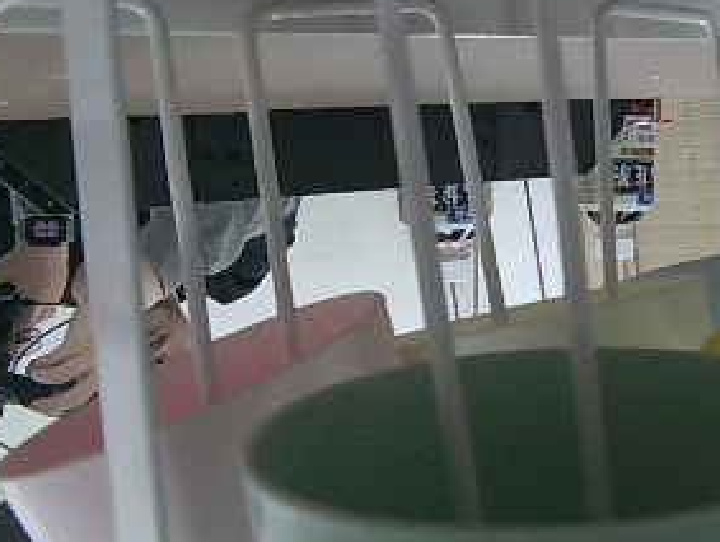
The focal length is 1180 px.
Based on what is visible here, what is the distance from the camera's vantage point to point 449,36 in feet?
0.848

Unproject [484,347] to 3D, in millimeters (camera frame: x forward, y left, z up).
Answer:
(226, -24, -15)

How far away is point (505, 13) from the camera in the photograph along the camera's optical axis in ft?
0.924

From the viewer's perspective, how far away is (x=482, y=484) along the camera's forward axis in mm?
171

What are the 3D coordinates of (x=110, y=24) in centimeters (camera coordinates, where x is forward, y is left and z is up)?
(16.3, 3.3, 3.3)

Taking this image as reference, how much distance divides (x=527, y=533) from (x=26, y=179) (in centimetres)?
54.0

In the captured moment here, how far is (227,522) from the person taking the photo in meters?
0.196

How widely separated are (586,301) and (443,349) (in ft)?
0.074

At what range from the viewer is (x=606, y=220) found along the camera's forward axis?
0.983ft

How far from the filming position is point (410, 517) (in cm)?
16.5

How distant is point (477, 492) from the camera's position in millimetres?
156

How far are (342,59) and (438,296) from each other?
0.945 ft

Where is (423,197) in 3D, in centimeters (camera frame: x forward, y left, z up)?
(15.1, -0.8, 0.9)

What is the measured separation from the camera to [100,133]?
0.553 ft

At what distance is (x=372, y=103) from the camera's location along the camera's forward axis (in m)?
0.628
